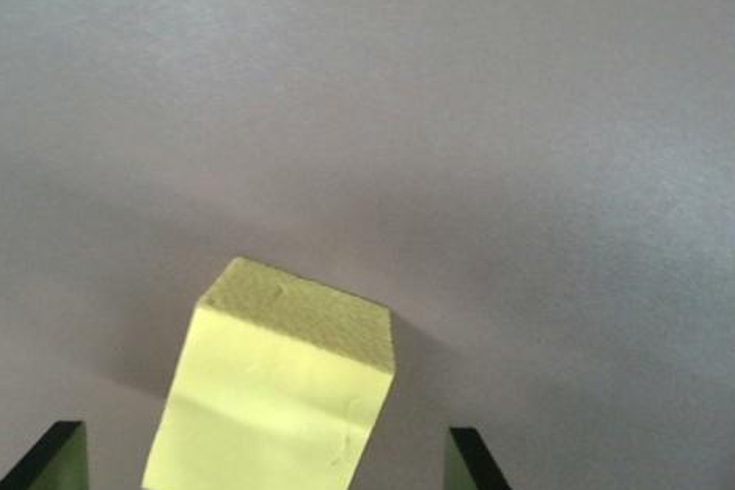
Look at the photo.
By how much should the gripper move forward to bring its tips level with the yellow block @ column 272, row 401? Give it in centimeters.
1.2 cm.
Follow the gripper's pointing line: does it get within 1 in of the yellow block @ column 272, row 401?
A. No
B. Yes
B. Yes
